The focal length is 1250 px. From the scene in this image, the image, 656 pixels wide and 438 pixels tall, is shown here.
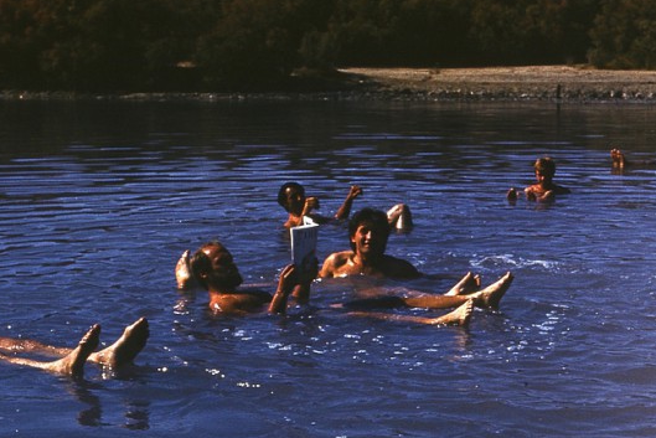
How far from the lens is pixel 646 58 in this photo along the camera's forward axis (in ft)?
196

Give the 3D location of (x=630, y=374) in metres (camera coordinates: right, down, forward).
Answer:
(2.08, 1.06, 8.50)

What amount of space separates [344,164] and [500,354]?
14344 mm

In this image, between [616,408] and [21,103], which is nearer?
[616,408]

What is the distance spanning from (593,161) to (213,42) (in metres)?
32.7

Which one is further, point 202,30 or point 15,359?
point 202,30

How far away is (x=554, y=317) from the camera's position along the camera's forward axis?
10220 millimetres

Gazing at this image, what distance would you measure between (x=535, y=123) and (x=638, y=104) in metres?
11.9

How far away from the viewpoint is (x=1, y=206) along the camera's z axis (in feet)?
57.2

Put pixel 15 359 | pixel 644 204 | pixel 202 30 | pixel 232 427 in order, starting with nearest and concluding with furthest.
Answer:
pixel 232 427 < pixel 15 359 < pixel 644 204 < pixel 202 30

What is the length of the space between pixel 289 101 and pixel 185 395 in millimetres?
41984

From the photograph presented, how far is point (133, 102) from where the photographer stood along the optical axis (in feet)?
163

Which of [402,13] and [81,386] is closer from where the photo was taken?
[81,386]

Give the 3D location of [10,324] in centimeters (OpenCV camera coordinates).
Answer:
(-261, 87, 1029)

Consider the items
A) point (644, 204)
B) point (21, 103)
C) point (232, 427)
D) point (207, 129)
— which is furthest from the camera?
point (21, 103)

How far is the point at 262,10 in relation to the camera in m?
55.5

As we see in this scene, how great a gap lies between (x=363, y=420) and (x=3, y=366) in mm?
2883

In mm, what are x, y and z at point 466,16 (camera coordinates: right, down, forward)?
(6983, -10161, 62672)

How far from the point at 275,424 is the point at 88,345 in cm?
162

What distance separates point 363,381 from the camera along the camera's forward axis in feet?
27.6

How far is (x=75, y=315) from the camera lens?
10579 mm

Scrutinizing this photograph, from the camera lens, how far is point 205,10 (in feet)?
191

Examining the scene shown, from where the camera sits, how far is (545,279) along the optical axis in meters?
11.8
